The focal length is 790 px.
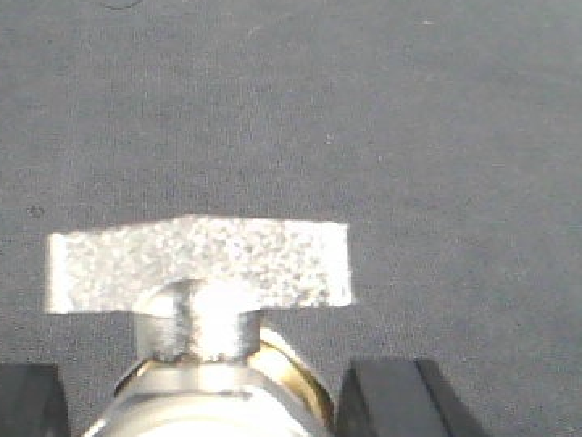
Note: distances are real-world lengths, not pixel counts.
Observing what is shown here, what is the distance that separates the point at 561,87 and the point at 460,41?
8.9cm

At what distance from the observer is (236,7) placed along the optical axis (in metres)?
0.683

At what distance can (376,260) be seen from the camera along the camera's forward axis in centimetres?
50.1

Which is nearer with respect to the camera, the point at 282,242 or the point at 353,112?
the point at 282,242

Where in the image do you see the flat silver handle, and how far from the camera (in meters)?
[200, 265], 0.433 meters

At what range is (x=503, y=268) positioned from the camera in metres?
0.509

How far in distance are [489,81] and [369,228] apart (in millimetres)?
198

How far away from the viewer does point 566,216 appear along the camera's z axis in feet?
1.792

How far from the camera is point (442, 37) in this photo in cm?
68.2

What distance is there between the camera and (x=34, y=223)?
486 mm

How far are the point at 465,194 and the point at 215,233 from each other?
0.600ft

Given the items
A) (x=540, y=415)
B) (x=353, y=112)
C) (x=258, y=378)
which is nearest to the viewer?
(x=258, y=378)

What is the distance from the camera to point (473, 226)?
532 millimetres

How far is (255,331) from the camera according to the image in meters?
0.123

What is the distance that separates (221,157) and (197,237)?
104 millimetres

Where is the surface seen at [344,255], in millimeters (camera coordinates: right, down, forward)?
(31, 22, 485)

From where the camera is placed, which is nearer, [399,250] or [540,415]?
[540,415]

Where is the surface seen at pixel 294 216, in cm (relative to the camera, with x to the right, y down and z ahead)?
(0.2, -0.1, 51.6)
